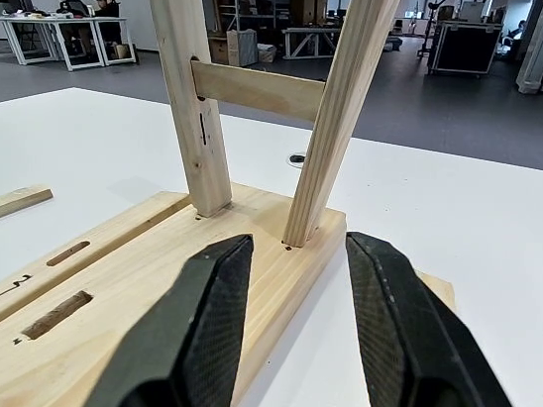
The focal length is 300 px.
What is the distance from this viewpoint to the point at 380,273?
0.068 m

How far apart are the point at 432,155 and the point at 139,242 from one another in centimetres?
41.8

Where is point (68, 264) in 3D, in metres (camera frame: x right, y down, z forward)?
(-0.143, 0.044, 0.221)

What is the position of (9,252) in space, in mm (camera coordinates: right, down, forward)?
(-238, 45, 286)

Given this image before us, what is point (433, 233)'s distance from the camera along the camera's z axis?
0.964ft

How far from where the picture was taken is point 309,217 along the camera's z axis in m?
0.215

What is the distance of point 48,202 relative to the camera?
36.2 centimetres

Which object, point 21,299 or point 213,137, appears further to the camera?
point 213,137

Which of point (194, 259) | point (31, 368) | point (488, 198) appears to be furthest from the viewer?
point (488, 198)

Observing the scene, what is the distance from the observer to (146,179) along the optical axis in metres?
0.408

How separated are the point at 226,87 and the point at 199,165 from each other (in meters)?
0.064

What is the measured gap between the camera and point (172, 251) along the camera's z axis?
0.754 ft

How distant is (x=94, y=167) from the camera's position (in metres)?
0.439

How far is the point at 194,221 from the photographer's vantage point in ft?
0.864

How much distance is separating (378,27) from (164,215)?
0.217 meters

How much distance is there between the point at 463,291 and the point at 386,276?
214 mm

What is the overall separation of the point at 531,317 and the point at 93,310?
0.301 meters

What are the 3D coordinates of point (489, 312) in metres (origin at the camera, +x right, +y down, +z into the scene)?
(0.164, 0.082, 0.212)

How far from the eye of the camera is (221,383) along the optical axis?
68 mm

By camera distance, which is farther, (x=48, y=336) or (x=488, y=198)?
(x=488, y=198)

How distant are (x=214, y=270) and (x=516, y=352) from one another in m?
0.226

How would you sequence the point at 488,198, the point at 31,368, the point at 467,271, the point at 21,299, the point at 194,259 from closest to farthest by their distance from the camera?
the point at 194,259 → the point at 31,368 → the point at 21,299 → the point at 467,271 → the point at 488,198

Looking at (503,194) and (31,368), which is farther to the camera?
(503,194)
